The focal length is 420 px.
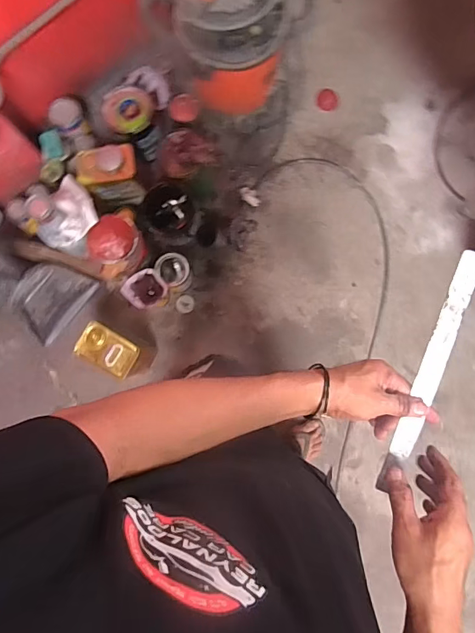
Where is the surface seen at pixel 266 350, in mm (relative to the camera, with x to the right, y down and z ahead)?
(101, 113, 1429)

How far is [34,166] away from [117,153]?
31.7cm

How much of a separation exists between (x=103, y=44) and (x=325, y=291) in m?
1.029

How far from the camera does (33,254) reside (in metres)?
1.362

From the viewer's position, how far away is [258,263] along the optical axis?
1445 millimetres

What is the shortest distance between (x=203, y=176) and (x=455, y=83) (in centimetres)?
91.5

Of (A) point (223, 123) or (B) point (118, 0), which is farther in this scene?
(A) point (223, 123)

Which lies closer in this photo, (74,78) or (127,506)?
(127,506)

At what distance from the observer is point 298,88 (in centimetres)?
144.2

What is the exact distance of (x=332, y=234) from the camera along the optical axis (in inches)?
56.15

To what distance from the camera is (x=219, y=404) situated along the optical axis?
39.8 centimetres

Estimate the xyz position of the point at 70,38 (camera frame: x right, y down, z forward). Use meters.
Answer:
(-0.474, -0.793, 1.198)

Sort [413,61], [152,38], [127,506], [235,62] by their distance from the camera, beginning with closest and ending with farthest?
[127,506]
[235,62]
[152,38]
[413,61]

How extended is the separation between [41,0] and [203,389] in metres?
1.194

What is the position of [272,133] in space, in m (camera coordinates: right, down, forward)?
(0.128, -0.656, 1.486)

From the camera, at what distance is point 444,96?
4.603 ft

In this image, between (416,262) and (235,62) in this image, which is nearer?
(235,62)

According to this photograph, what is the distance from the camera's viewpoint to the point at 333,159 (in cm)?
144.1

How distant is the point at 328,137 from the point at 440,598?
1377 mm

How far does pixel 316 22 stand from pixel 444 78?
0.483 m

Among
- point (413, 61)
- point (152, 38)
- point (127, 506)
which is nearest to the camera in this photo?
point (127, 506)

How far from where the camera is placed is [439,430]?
1340 millimetres

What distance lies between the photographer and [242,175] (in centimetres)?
148.5
